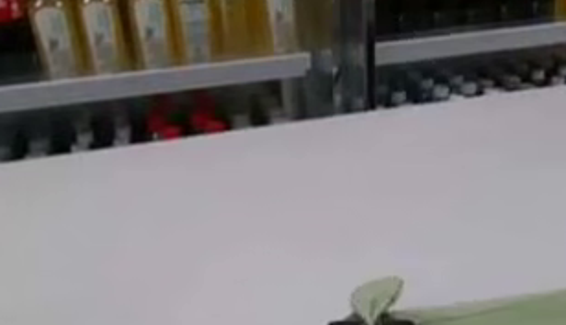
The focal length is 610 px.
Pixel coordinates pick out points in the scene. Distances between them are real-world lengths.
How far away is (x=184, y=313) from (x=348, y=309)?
0.278ft

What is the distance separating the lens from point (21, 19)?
966 mm

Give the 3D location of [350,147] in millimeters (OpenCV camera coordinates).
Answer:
(56, -12, 493)

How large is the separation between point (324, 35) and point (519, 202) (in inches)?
26.34

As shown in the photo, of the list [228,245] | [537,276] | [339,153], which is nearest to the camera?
[537,276]

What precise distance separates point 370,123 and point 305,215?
166 mm

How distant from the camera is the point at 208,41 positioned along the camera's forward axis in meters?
1.041

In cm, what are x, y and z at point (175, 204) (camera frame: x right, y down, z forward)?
(-7.2, 2.9, 42.2)

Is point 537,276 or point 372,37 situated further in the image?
point 372,37

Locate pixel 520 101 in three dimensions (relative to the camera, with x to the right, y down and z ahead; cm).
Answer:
(22.9, -5.8, 56.2)

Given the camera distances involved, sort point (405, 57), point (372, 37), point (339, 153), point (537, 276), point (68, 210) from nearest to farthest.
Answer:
point (537, 276)
point (68, 210)
point (339, 153)
point (372, 37)
point (405, 57)

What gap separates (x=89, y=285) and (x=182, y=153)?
17.4 cm

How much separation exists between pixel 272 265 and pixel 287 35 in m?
0.767

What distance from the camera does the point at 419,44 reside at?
1.106m

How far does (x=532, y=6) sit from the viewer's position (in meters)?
1.175

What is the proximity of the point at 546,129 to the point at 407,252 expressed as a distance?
23.0 cm

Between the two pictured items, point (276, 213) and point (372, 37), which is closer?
point (276, 213)

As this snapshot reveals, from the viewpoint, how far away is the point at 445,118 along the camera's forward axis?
0.535 metres

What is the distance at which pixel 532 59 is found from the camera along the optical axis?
57.35 inches

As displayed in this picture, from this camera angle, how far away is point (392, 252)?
0.354 meters

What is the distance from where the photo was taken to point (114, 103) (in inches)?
49.33

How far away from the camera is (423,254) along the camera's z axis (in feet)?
1.150

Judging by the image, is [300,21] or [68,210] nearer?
[68,210]
